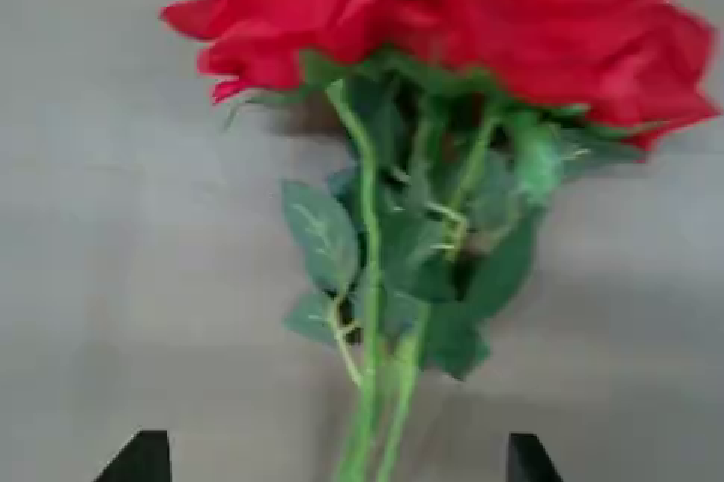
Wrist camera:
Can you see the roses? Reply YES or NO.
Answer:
YES.
